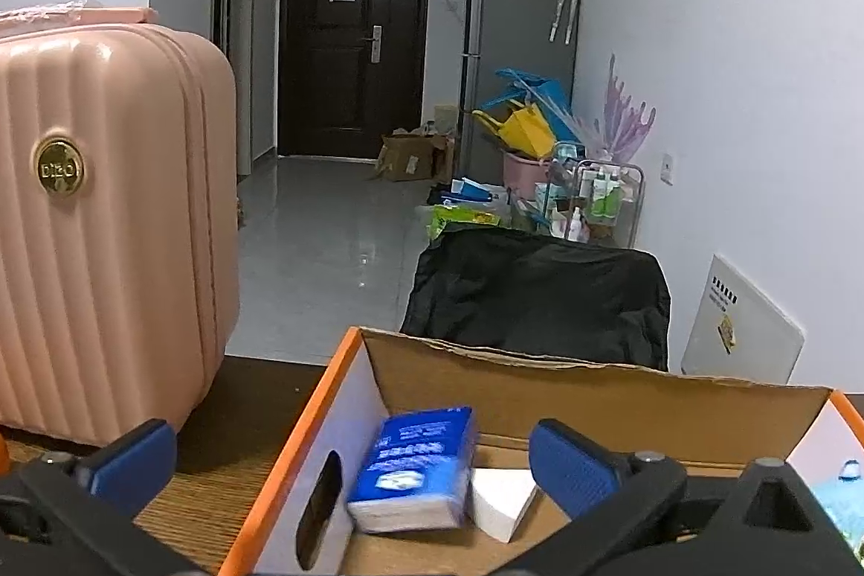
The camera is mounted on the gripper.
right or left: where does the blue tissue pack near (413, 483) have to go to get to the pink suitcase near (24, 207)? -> left
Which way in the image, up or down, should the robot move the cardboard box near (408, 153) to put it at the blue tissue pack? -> down
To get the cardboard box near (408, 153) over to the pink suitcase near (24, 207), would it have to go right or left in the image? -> left
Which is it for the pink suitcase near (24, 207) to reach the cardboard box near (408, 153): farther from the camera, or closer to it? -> farther
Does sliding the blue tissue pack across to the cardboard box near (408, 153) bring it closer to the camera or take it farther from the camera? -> farther
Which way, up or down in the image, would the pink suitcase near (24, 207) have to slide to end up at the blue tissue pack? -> down
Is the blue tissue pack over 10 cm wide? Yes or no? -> No.
